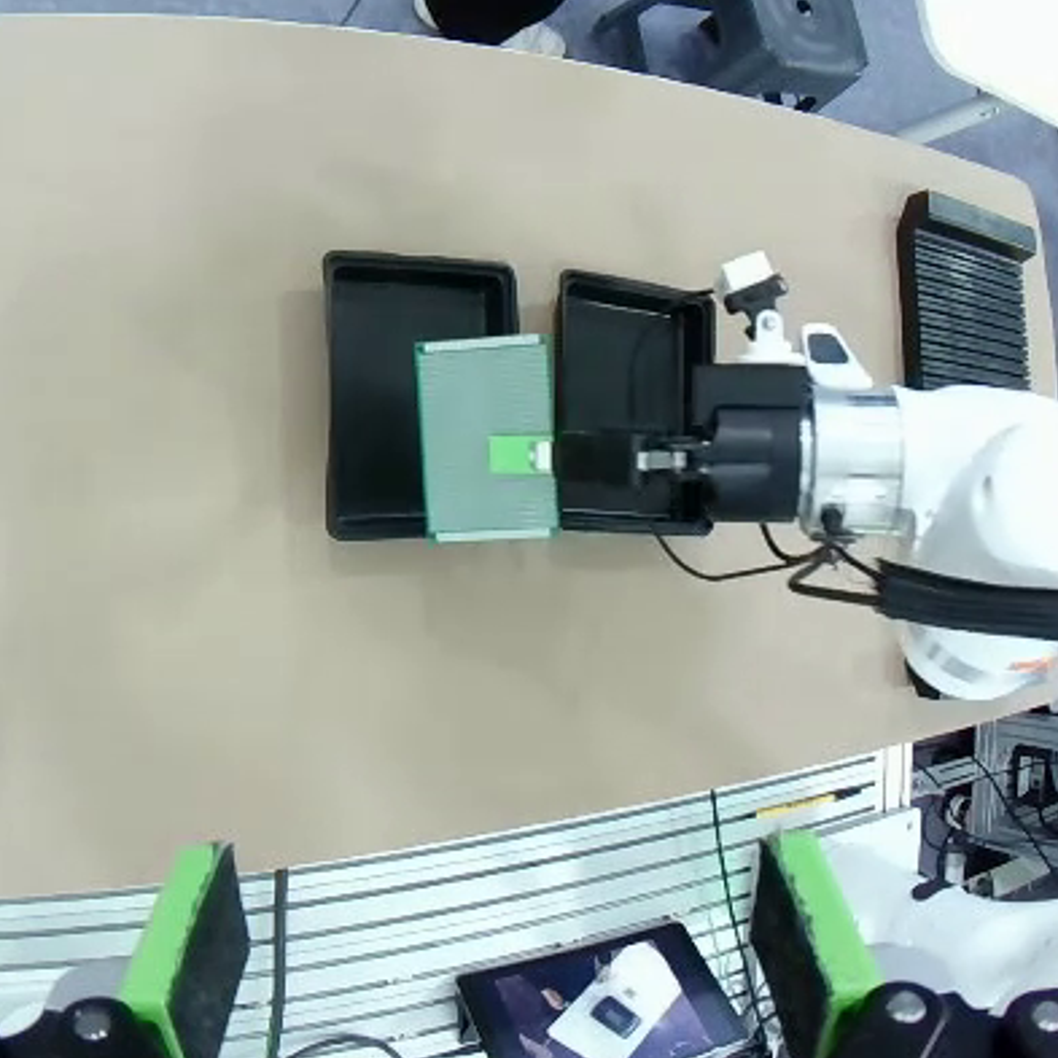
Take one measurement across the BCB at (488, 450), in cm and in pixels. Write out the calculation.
Real span ≈ 11.8 cm
Edges: (481, 337), (494, 538)
Apparent span = √((494 - 481)² + (538 - 337)²) = 201 px
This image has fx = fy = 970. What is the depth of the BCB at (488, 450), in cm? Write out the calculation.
Distance from the camera = focal length × real span / apparent span = 970 × 11.8 / 201 = 56.9 cm
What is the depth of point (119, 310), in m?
0.580
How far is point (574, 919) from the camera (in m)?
0.883
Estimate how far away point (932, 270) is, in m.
0.842
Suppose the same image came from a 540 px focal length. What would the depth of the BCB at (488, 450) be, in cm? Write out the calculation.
Distance from the camera = focal length × real span / apparent span = 540 × 11.8 / 201 = 31.7 cm
